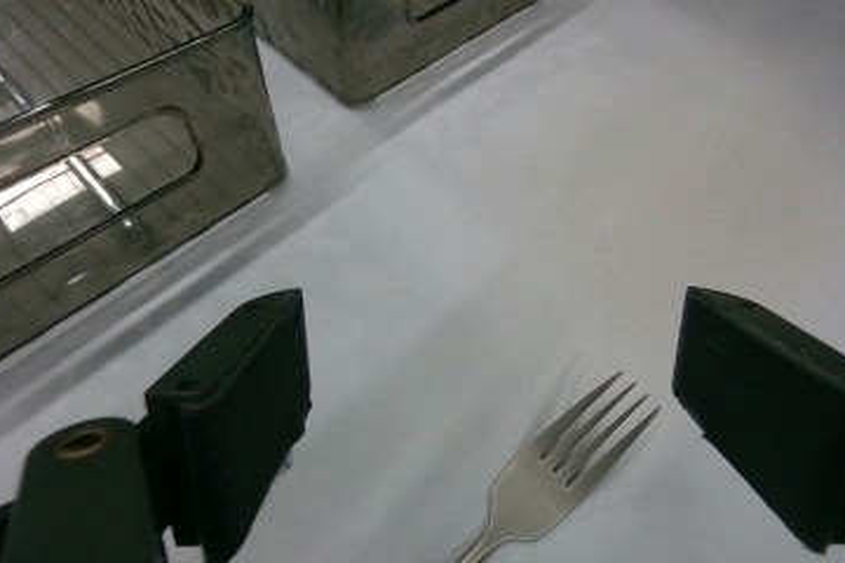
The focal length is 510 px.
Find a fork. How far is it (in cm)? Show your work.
Location: (548, 479)
Edges: (523, 450), (576, 503)
Apparent span = √((576 − 523)² + (503 − 450)²) = 75 px
True span ≈ 2.4 cm
Depth = focal length × true span ÷ apparent span = 510 × 2.4 ÷ 75 = 16.3 cm
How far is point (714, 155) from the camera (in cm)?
25.1
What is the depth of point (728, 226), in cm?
22.9
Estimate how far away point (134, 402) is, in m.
0.169
